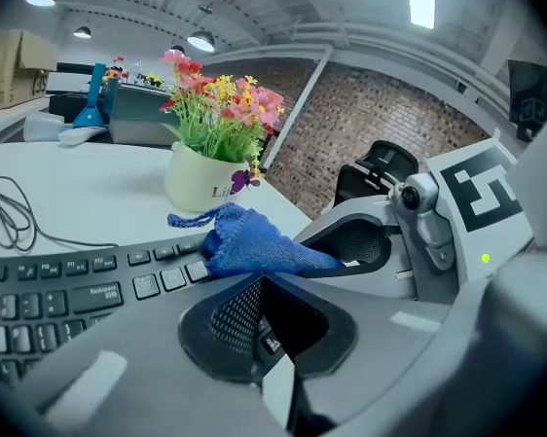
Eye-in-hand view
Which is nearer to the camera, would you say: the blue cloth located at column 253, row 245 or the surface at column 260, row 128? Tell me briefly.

The blue cloth located at column 253, row 245 is closest.

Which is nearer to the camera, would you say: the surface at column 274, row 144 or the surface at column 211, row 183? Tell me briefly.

The surface at column 211, row 183 is closest.

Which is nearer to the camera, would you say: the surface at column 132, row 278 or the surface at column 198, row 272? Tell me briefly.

The surface at column 132, row 278 is closest.

